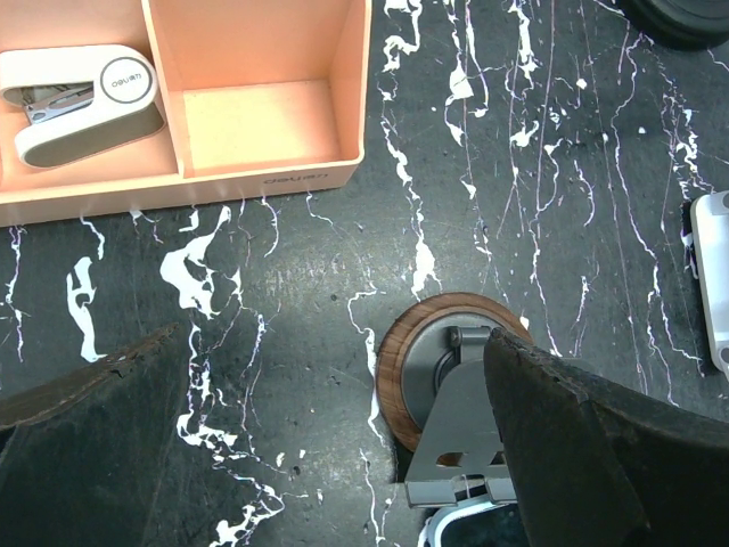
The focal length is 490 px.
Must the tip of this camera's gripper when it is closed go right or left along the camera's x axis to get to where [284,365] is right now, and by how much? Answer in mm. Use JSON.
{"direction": "left", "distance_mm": 33}

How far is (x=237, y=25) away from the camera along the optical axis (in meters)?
0.207

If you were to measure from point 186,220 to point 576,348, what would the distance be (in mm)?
232

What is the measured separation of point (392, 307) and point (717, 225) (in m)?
0.211

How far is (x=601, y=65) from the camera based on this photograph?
0.314m

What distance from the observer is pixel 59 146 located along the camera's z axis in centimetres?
20.1

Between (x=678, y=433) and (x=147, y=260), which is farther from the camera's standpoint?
(x=147, y=260)

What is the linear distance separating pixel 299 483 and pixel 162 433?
0.147 metres

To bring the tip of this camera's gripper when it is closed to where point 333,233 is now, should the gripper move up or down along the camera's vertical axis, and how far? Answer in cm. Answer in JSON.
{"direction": "up", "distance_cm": 4.1}

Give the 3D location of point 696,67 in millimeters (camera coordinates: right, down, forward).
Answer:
(217, -134, 329)

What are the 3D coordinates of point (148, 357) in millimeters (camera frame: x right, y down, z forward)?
(-52, 20, 115)

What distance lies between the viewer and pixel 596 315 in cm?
29.7

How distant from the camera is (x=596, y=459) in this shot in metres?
0.086

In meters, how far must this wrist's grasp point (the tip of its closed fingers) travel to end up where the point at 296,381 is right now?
0.117

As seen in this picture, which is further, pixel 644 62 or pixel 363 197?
pixel 644 62

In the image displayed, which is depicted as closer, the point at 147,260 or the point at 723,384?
the point at 147,260

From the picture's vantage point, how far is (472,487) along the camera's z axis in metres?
0.262

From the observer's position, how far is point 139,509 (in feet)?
0.361

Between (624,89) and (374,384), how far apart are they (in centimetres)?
24.2

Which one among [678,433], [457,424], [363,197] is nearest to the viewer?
[678,433]

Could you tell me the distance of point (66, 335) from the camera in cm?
23.5

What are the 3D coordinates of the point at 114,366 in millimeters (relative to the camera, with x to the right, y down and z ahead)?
(-54, 20, 104)

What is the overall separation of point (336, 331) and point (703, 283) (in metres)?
0.228

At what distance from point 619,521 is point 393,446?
195mm

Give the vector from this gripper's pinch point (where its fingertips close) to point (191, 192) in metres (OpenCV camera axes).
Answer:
(-0.073, -0.058, 0.082)

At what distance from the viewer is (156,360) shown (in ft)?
0.391

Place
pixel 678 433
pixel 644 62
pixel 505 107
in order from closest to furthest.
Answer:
1. pixel 678 433
2. pixel 505 107
3. pixel 644 62
